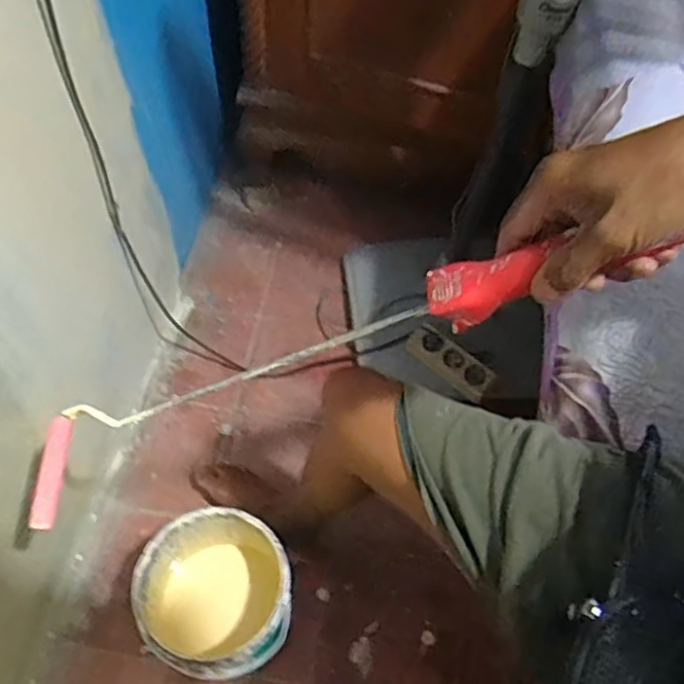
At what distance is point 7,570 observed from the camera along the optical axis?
785 millimetres

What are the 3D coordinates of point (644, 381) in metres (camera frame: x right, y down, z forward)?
(0.247, 0.033, 0.529)

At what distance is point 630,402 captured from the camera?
53.2 cm

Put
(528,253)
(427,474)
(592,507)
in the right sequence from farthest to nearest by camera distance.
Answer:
(427,474) → (592,507) → (528,253)

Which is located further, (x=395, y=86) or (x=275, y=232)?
(x=275, y=232)

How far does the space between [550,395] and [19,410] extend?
604 millimetres

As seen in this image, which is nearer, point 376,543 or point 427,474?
point 427,474

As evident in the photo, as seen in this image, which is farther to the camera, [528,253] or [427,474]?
[427,474]

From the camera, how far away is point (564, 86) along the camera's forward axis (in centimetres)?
70.0

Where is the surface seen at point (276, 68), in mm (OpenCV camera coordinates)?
(-124, -520, 1246)

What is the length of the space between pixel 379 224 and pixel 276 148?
279 millimetres

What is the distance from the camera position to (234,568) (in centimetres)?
94.4

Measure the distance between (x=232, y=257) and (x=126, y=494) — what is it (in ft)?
1.73

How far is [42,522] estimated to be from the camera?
2.024 ft

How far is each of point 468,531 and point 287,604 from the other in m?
0.38

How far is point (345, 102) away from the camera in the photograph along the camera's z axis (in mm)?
1269

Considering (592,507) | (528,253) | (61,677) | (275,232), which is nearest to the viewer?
(528,253)

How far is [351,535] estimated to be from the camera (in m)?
1.01

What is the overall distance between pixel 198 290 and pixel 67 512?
0.48 metres

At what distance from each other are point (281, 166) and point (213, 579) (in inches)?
34.19

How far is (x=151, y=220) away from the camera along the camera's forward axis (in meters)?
1.14

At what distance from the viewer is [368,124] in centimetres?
129.7

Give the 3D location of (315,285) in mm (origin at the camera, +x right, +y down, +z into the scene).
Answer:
(-53, -114, 1320)
